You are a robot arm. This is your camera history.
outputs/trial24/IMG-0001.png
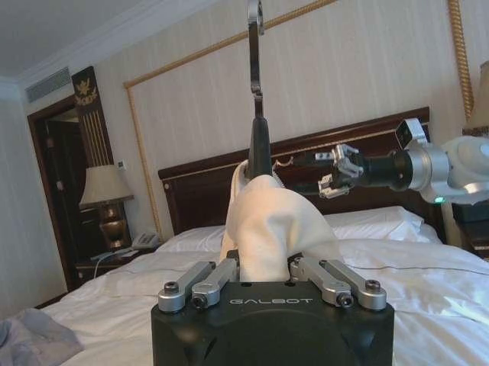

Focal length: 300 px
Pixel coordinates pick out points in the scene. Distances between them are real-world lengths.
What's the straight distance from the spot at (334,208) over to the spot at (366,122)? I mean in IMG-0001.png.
~0.6m
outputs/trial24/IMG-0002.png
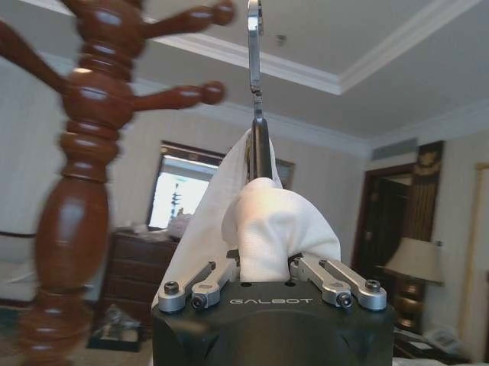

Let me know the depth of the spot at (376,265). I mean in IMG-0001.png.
~1.0m
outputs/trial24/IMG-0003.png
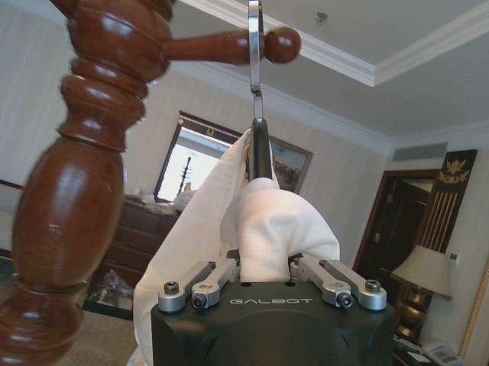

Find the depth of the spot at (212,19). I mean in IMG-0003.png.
~2.4m
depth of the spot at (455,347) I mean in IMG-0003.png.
~2.2m
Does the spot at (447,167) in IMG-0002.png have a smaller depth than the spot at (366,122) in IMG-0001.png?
no
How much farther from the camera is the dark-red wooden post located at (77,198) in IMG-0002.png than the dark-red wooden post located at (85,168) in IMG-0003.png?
0.1m
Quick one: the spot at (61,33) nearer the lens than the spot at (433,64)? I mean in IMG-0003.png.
no
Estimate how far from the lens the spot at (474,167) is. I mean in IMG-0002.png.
~2.4m
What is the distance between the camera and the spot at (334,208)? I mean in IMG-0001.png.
~1.9m
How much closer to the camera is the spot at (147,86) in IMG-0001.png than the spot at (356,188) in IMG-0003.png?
1.2m
